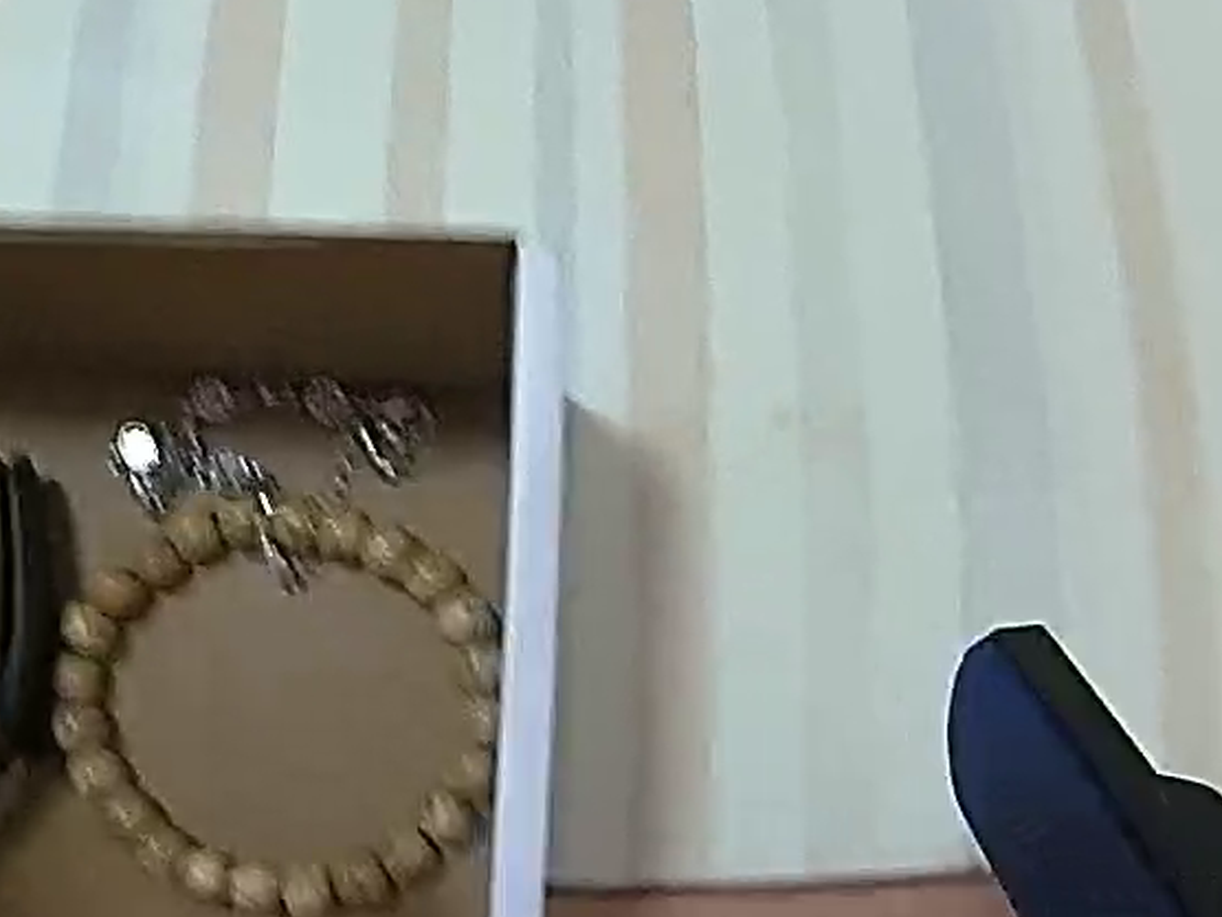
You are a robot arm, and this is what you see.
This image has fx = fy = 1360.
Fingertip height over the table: 100 mm
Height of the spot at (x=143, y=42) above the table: 0 mm
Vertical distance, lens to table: 233 mm
